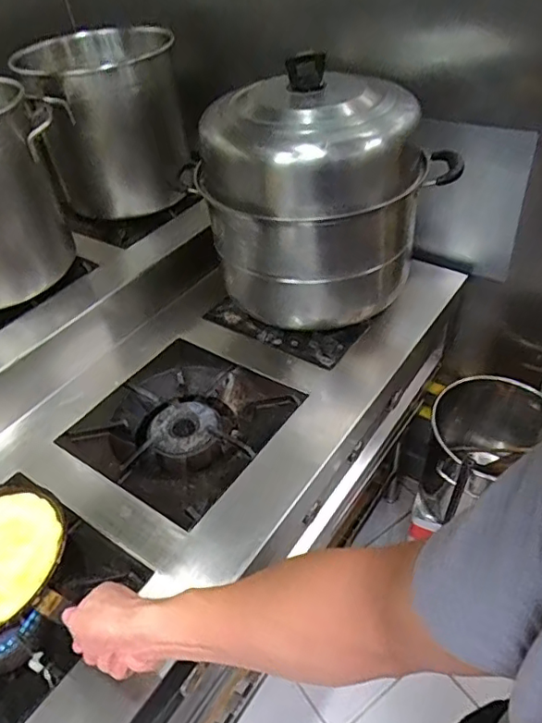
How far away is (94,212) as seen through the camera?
1152 mm

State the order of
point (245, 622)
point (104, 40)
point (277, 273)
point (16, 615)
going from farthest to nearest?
point (104, 40) → point (277, 273) → point (16, 615) → point (245, 622)

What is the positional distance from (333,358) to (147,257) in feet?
1.473

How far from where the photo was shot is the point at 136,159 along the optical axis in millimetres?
1102

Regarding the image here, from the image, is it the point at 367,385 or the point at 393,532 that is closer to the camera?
the point at 367,385

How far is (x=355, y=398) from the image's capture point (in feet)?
3.833

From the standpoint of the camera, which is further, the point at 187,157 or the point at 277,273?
the point at 187,157

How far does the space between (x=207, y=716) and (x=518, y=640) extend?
1.090 m

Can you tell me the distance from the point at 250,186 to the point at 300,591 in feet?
2.050

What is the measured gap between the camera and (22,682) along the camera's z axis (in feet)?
2.118

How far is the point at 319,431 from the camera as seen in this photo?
1.095m

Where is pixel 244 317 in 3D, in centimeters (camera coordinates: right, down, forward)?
(-5.0, -8.4, 104.2)

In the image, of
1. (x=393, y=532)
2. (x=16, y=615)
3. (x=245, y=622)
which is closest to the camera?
(x=245, y=622)

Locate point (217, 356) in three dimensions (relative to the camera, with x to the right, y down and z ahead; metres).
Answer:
(-0.098, -0.009, 1.004)

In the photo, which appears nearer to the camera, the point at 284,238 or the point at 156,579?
the point at 156,579

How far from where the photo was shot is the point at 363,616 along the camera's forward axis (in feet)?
1.235

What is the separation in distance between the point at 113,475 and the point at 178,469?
0.098 meters

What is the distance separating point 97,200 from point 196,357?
0.415 metres

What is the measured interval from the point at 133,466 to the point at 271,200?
46.6 centimetres

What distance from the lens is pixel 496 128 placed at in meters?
0.886

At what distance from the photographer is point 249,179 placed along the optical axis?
83.9cm

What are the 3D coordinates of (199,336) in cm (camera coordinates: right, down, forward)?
(-13.7, -4.8, 103.7)

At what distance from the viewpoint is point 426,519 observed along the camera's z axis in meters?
1.259
